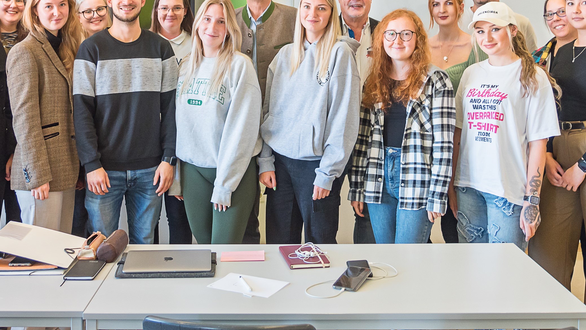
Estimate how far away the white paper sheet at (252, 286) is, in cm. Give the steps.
Opposite edges: (207, 287), (287, 282)
True span ≈ 22.4 cm
Span in pixels = √((287 - 207)² + (287 - 282)²) = 80 px
Focal length ≈ 610 px
Distance from the camera = focal length · true span / span in pixels = 610 · 22.4 / 80 = 170.8 cm
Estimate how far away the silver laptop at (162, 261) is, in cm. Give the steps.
Opposite edges: (124, 262), (211, 259)
True span ≈ 26.7 cm
Span in pixels = √((211 - 124)² + (262 - 259)²) = 87 px
Distance from the camera = focal length · true span / span in pixels = 610 · 26.7 / 87 = 187.2 cm
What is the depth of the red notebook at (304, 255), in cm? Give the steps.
Opposite edges: (282, 256), (326, 254)
True span ≈ 13.4 cm
Span in pixels = √((326 - 282)² + (256 - 254)²) = 44 px
Distance from the camera = focal length · true span / span in pixels = 610 · 13.4 / 44 = 185.8 cm
